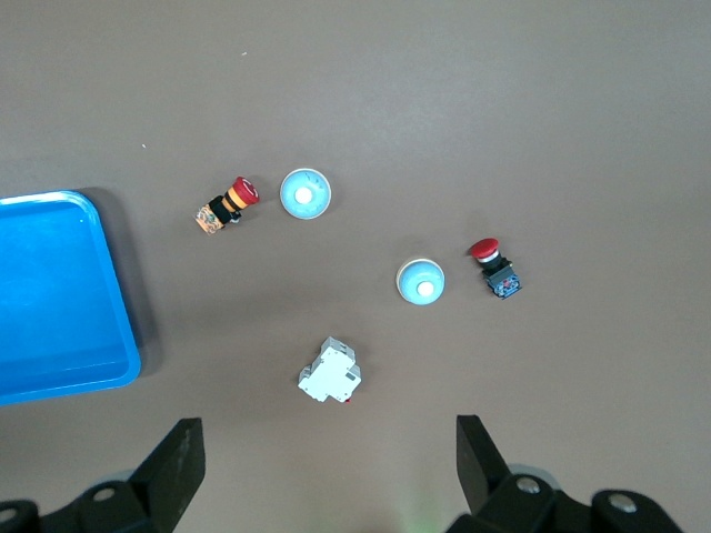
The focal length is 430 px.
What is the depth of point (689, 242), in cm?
59.1
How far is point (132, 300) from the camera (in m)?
0.574
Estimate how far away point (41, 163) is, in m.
0.525
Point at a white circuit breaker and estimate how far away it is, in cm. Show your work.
Pixel: (331, 376)
Edge pixels: (315, 398), (351, 350)
Size in the image = √((351 − 315)² + (398 − 350)²) = 60 px
True size ≈ 8.2 cm
Distance = focal length × true size ÷ size in the image = 430 × 8.2 ÷ 60 = 58.8 cm
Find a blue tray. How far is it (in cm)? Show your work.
Pixel: (68, 343)
Edge pixels: (45, 193), (71, 393)
Size in the image = √((71 − 45)² + (393 − 193)²) = 202 px
True size ≈ 26.4 cm
Distance = focal length × true size ÷ size in the image = 430 × 26.4 ÷ 202 = 56.2 cm
